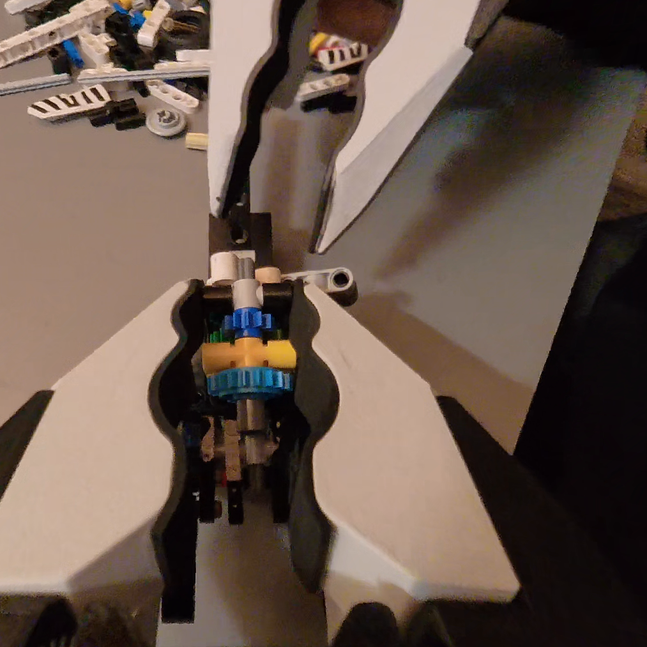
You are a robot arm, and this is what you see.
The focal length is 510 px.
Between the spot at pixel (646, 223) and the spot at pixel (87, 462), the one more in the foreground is the spot at pixel (87, 462).
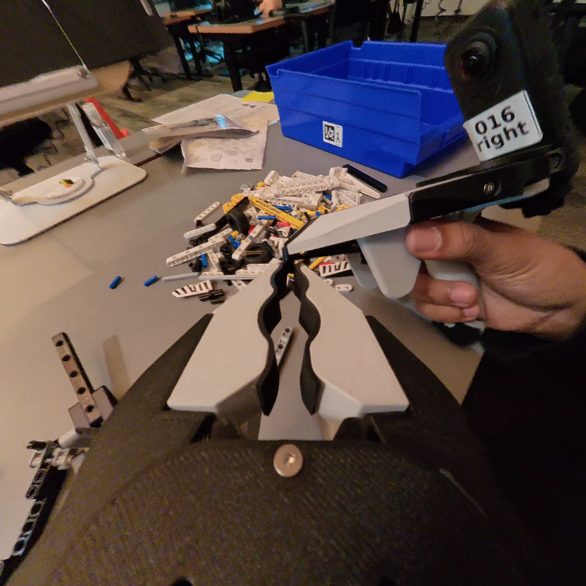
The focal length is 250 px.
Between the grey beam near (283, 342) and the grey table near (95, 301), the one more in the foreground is the grey beam.
